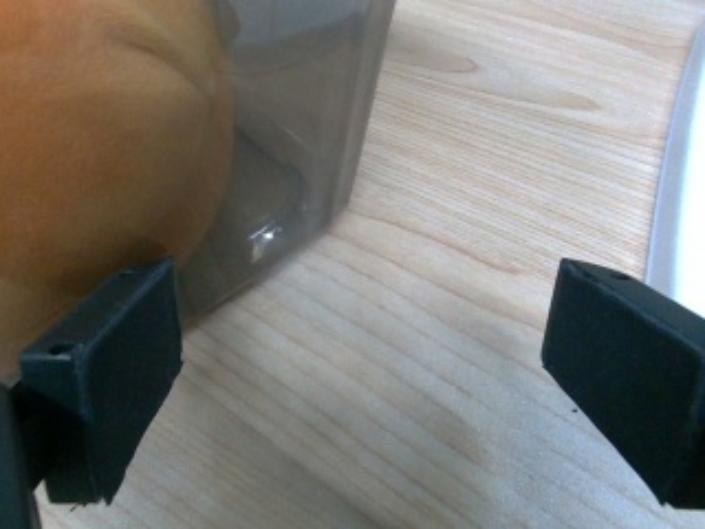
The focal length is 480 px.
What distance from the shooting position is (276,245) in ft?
0.478

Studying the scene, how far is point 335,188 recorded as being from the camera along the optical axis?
15.3 centimetres

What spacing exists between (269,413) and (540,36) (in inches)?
8.14

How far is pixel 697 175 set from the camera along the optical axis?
178 mm

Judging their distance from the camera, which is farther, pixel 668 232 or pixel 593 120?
pixel 593 120

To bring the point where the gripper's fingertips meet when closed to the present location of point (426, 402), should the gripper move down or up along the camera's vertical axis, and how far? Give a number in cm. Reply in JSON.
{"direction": "down", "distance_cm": 2.9}

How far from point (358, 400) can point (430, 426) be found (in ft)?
0.062

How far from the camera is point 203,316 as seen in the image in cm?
13.4

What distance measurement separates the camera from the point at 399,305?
0.140 m

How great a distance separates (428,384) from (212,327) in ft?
0.199

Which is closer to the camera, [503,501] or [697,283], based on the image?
[503,501]

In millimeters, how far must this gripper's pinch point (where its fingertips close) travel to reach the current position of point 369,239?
43

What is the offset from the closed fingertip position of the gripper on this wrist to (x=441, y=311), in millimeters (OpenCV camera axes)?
(26, 7, 27)

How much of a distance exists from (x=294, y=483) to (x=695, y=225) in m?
0.150

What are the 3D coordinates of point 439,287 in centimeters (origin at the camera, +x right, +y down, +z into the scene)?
(2.5, 0.7, 14.4)

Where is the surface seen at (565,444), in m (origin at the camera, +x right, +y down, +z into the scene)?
(0.052, 0.044, 0.121)

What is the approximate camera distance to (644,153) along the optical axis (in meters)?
0.184

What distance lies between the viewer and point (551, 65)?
21.3 centimetres

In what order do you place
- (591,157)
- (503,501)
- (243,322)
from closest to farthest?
(503,501) → (243,322) → (591,157)

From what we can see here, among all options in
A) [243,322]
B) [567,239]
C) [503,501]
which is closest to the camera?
[503,501]

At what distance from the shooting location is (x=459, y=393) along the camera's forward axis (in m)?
0.127

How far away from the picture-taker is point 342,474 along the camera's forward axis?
0.113 meters

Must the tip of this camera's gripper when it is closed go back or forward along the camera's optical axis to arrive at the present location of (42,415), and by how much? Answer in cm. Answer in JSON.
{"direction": "back", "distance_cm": 5.6}

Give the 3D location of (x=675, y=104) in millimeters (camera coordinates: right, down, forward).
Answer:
(128, -64, 201)

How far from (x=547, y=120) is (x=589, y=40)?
0.065m

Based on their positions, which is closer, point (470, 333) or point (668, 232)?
point (470, 333)

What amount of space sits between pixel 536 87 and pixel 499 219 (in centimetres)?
7.7
